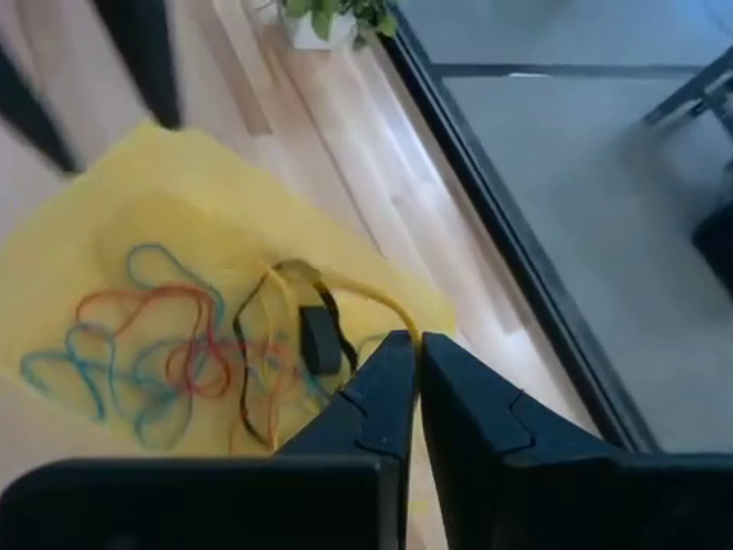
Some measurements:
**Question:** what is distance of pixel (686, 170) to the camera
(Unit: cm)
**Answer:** 265.2 centimetres

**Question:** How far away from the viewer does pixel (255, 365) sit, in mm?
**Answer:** 348 millimetres

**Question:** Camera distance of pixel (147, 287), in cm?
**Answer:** 34.2 centimetres

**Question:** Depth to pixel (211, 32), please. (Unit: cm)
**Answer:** 47.3 centimetres

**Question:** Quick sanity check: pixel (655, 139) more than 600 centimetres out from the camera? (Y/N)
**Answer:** N

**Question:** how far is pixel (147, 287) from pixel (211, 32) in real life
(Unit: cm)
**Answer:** 27.3 centimetres

